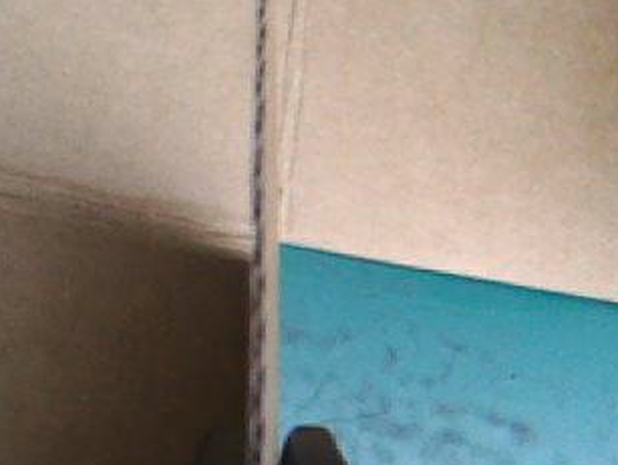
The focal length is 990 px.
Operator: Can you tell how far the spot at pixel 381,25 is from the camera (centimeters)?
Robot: ~19.9 centimeters
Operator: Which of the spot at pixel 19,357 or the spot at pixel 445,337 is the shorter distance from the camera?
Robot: the spot at pixel 19,357
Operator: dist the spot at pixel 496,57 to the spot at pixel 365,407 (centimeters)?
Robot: ~7.9 centimeters
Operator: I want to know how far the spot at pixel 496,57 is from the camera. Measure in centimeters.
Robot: ~20.9 centimeters
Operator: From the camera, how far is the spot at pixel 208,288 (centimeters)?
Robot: ~17.4 centimeters
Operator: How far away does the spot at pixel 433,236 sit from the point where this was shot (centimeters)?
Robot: ~19.5 centimeters
